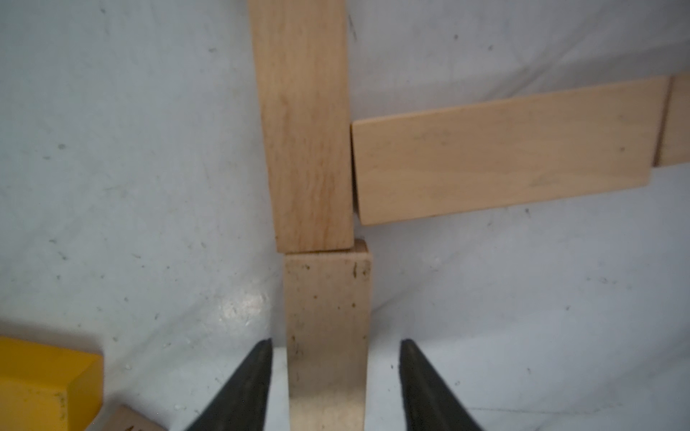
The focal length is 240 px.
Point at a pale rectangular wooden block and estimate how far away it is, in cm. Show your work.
Pixel: (328, 294)
Edge pixels: (285, 335), (368, 335)
Apparent size = 368 − 285 = 83 px
Actual size ≈ 2.9 cm
Distance from the camera = focal length × actual size / apparent size = 240 × 2.9 / 83 = 8.4 cm
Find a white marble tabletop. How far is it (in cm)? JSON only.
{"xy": [130, 186], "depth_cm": 8.3}
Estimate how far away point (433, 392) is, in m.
0.068
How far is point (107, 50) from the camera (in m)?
0.073
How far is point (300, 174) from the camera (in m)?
0.070
